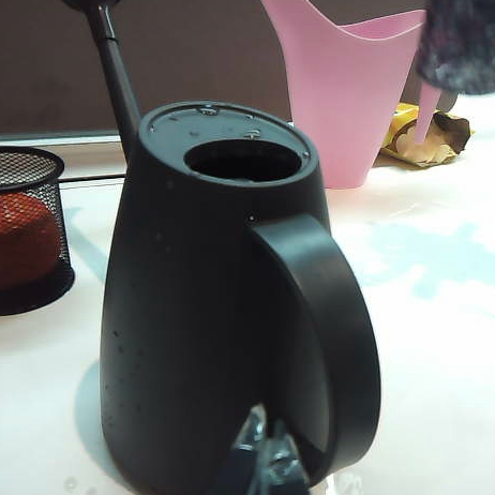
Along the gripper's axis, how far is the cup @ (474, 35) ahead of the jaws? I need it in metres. 0.285 m from the fingertips.
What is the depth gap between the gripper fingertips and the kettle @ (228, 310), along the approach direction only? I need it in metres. Roughly 0.092 m.
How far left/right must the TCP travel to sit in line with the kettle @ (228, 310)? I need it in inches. Just about 1.0 in to the left.
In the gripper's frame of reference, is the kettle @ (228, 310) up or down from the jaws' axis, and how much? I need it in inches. Move the gripper 1.5 in down.
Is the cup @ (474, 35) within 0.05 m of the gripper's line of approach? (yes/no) No
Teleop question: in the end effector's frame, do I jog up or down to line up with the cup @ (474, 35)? Shift up.
